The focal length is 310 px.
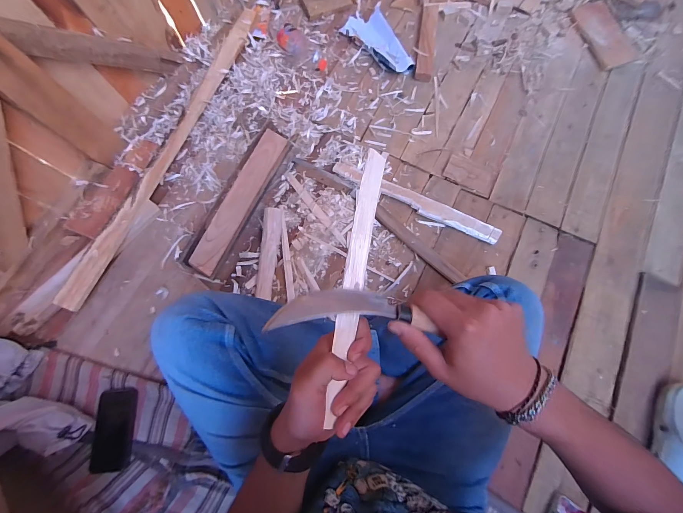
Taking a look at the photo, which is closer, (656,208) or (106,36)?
(106,36)

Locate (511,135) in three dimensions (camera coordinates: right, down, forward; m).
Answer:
(0.474, -0.335, 0.851)

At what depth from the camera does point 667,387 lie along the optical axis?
63.1 cm

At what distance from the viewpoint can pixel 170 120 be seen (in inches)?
33.04

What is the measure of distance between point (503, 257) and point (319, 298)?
64.8cm

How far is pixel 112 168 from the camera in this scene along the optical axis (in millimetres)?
784

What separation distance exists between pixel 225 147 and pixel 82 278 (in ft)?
1.480

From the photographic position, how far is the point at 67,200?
0.746m

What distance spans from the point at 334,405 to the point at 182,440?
52.3 centimetres

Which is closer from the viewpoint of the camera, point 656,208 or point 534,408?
point 534,408

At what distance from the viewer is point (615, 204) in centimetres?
78.6

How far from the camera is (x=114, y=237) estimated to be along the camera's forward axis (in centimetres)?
68.8

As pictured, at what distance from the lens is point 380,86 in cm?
90.0

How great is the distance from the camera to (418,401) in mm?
488

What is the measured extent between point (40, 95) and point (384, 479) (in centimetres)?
90.3

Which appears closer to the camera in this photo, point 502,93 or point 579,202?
point 579,202

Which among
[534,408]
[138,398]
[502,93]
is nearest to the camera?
[534,408]

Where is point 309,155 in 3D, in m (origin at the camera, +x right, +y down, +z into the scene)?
(-0.089, -0.274, 0.836)

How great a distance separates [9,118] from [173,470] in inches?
29.61

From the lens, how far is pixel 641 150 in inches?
32.63

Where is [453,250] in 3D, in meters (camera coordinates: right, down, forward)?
(0.277, -0.015, 0.754)

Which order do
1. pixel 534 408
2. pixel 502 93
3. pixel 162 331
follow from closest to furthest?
pixel 534 408 < pixel 162 331 < pixel 502 93

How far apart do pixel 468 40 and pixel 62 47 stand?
40.88 inches
